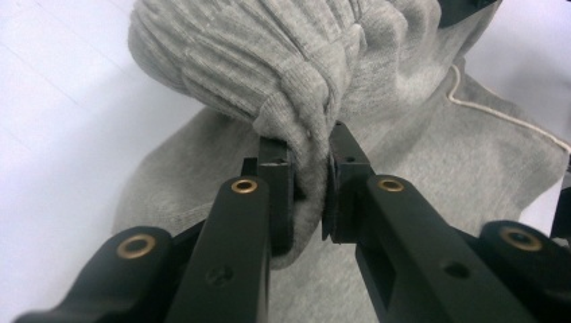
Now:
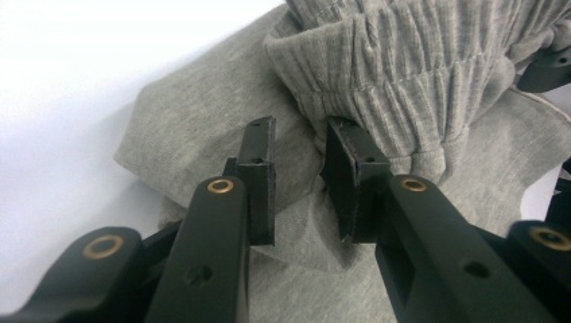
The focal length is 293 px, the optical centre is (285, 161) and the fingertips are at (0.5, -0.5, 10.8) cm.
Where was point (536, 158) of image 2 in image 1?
[528, 182]
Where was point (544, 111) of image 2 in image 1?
[531, 136]
